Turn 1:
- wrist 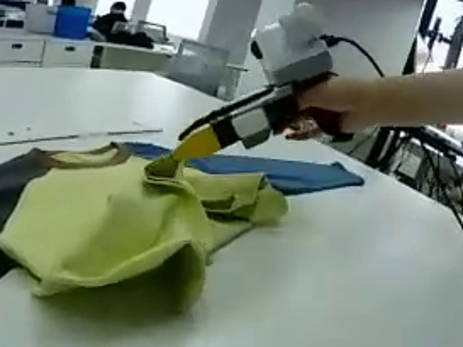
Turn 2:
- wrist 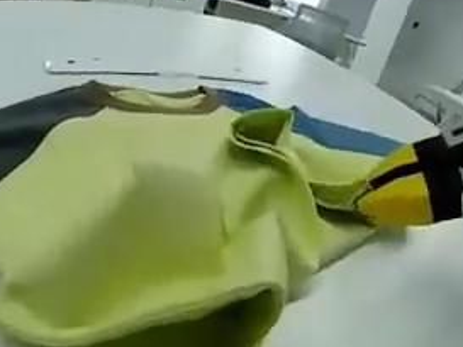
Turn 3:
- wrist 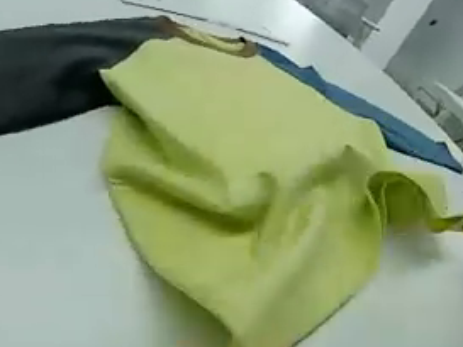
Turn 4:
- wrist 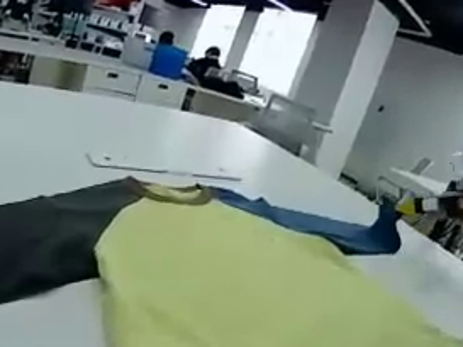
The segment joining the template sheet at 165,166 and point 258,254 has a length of 10.6 inches.
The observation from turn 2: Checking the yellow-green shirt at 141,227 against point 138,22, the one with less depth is the yellow-green shirt at 141,227.
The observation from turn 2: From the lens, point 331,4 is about 160.5 inches away.
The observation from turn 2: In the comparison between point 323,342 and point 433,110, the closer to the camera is point 323,342.
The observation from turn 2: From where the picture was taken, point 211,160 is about 9.1 inches away.
